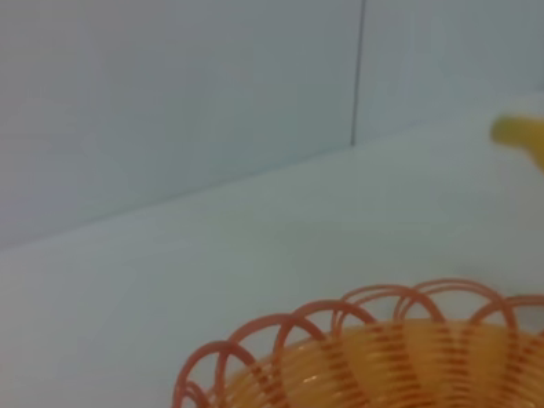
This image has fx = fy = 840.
Input: In this image, which is closer: the point at (x=470, y=251) or the point at (x=456, y=363)?
a) the point at (x=470, y=251) b) the point at (x=456, y=363)
Output: b
Input: Which object has the greater depth, the point at (x=324, y=130) or the point at (x=106, y=323)?
a) the point at (x=324, y=130) b) the point at (x=106, y=323)
Output: a
Input: Who's closer to the camera, the point at (x=340, y=273) or the point at (x=203, y=28)?
a) the point at (x=340, y=273) b) the point at (x=203, y=28)
Output: a
